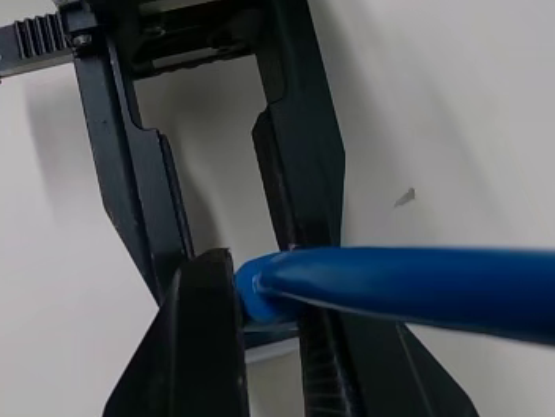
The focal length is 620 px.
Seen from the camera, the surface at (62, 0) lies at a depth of 5 inches.
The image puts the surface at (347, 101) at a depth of 7 inches.
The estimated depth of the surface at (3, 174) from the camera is 6 inches.
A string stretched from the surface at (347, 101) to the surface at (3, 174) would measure 4 inches.
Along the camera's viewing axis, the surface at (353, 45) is 7 inches out.
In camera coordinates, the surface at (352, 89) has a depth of 7 inches.
